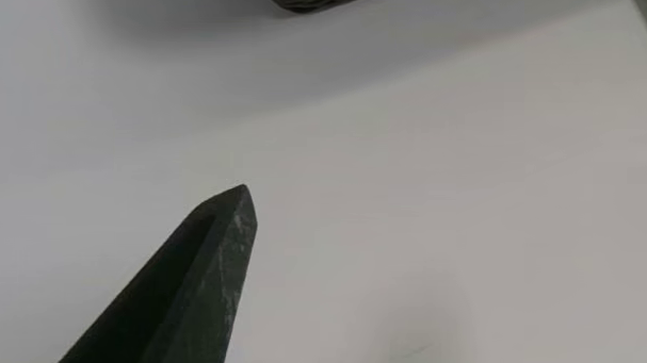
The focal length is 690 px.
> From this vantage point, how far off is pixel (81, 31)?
~14.3 in.
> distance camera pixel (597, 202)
~10.2 in.
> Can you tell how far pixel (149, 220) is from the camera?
~11.9 in.
